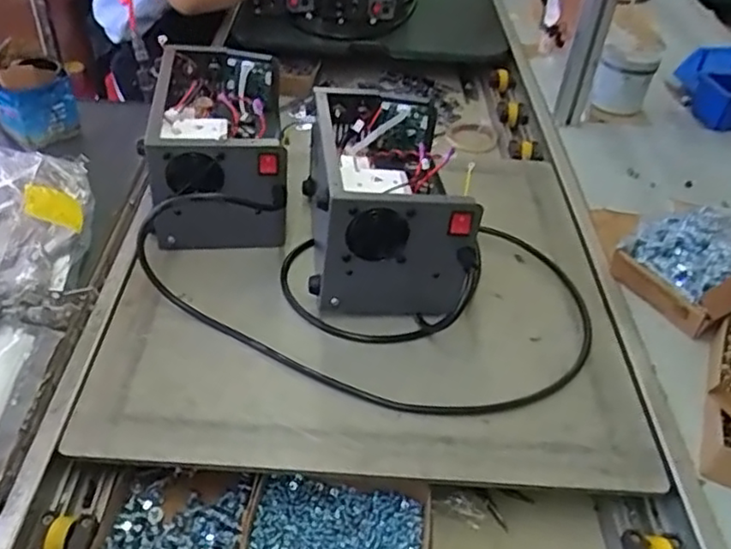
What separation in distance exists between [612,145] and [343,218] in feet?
2.104

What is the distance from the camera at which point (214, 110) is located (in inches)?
36.82

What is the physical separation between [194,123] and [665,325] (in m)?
0.633

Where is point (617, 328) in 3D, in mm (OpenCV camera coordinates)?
(308, 66, 830)

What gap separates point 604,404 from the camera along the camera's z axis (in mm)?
732

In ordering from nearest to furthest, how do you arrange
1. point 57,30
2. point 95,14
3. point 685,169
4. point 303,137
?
point 685,169 → point 303,137 → point 95,14 → point 57,30

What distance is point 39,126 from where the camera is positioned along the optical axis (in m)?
0.971

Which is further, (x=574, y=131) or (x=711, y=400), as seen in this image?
(x=574, y=131)

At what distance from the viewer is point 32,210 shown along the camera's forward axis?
2.493 feet

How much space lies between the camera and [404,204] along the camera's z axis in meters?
0.701

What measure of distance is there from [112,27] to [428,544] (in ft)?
3.827

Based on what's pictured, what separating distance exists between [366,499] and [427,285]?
0.799ft

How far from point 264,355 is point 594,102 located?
80.3cm

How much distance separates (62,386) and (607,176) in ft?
2.832

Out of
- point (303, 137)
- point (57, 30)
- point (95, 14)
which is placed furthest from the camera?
point (57, 30)

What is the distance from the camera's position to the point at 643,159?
107.8cm

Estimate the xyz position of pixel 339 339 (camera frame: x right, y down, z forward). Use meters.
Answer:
(-0.030, 0.074, 0.761)

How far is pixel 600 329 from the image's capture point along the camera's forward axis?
2.709 feet

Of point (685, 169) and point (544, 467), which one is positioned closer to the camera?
point (544, 467)

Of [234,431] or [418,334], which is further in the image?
[418,334]

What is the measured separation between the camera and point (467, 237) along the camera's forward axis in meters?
0.726

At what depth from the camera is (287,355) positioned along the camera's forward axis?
2.423ft

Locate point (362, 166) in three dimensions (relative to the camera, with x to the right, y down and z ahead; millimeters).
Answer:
(-4, -123, 760)
